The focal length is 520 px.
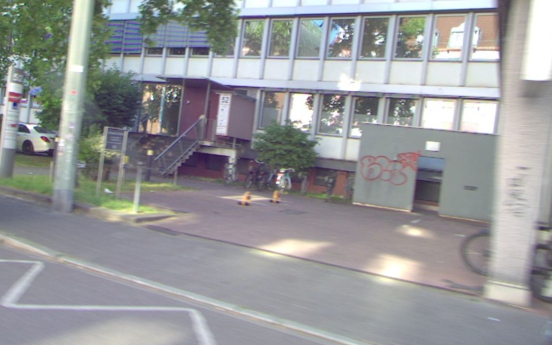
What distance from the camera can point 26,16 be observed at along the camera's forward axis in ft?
43.7

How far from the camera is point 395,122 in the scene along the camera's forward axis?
23.1 m

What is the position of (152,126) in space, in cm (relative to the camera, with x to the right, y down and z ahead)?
(-709, -258, 2931)

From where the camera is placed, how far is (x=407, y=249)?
10.7 meters

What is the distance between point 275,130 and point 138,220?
13.4m

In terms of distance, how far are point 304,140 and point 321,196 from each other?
7.63ft

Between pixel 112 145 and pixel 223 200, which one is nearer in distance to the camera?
pixel 112 145

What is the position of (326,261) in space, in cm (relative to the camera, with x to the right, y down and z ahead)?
(77, 134, 845)

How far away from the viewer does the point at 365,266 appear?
855cm

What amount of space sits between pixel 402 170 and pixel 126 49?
54.5 feet

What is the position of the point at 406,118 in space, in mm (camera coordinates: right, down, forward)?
(6561, -2696, 28192)

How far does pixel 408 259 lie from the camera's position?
9.55 meters

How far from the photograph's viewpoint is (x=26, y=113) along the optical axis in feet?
103

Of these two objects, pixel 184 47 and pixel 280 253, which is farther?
pixel 184 47

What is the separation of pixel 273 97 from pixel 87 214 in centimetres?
1817

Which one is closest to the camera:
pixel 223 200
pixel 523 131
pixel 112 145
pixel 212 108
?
pixel 523 131

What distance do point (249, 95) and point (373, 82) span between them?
5.78 m

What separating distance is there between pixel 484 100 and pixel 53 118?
16764 millimetres

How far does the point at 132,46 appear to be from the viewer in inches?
1101

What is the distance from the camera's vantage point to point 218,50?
45.0ft

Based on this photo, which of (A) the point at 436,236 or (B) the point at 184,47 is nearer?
(A) the point at 436,236

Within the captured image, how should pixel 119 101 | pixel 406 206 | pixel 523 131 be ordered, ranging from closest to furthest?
pixel 523 131
pixel 406 206
pixel 119 101

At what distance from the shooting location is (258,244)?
30.0ft
